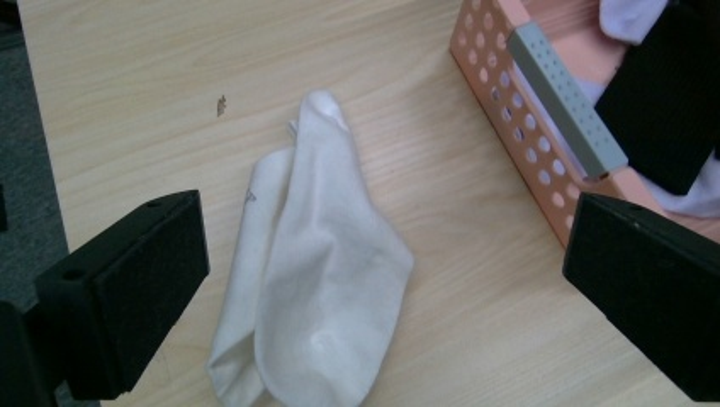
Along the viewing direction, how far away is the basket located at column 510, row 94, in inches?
8.4 in.

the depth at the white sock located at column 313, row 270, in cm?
19.5 cm.

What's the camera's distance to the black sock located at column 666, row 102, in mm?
236 mm.

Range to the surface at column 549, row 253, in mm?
225 mm.

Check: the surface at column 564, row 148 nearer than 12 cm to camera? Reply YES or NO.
NO.

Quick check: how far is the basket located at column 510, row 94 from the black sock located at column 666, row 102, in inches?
4.4 in.

